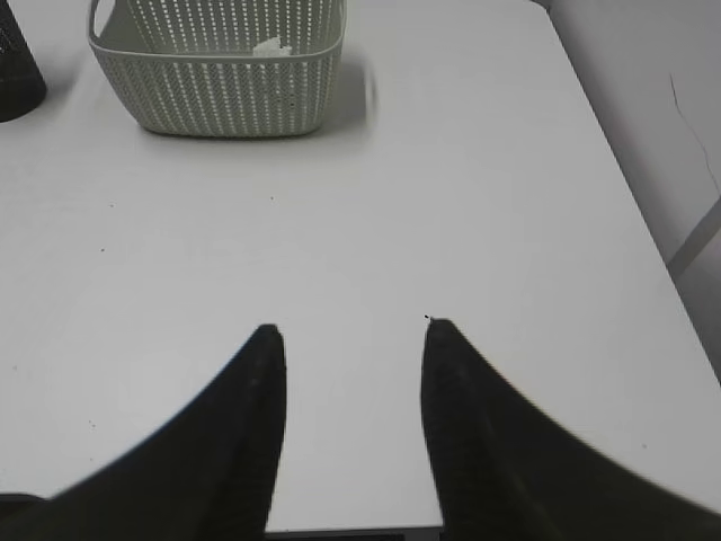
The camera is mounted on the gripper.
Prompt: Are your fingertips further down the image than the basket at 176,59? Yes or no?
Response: Yes

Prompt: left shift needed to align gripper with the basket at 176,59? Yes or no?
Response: Yes

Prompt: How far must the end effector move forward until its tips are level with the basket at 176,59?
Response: 34.1cm

